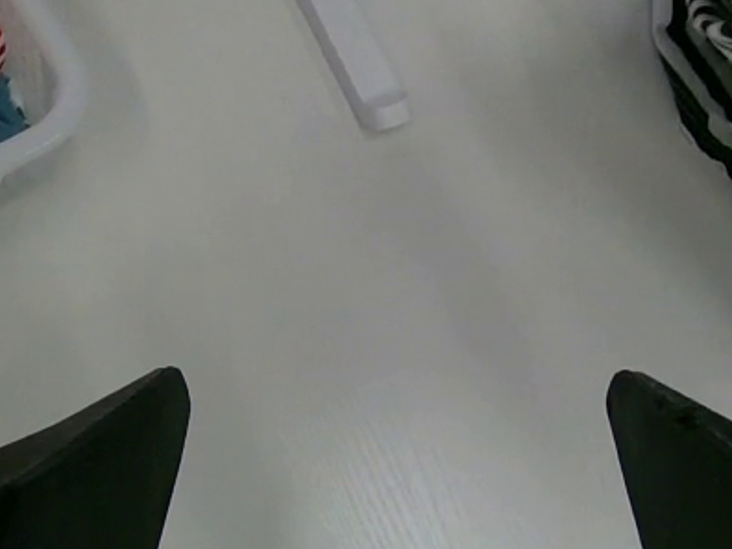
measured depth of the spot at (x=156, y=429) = 0.132 metres
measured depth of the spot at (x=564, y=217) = 0.491 metres
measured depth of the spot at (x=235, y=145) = 0.470 metres
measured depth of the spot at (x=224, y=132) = 0.471 metres
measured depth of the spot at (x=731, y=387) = 0.475 metres
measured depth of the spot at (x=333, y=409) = 0.431 metres
